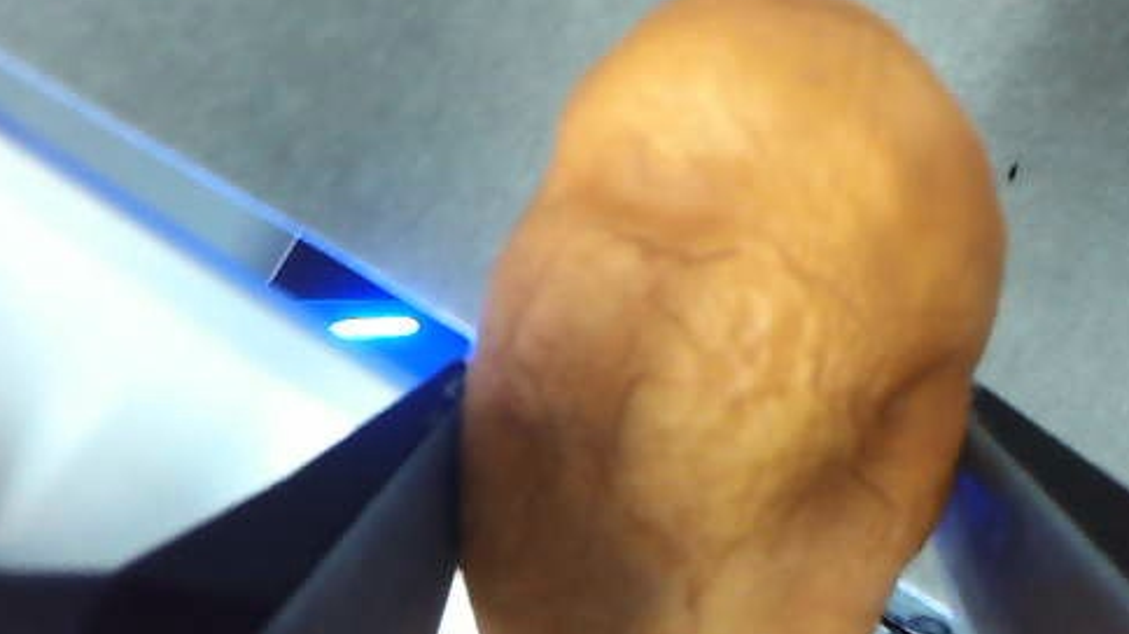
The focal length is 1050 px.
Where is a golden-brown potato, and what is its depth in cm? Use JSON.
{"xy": [731, 329], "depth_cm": 9.0}
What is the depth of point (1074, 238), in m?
0.327
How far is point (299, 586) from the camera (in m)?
0.079
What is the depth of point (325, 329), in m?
0.350
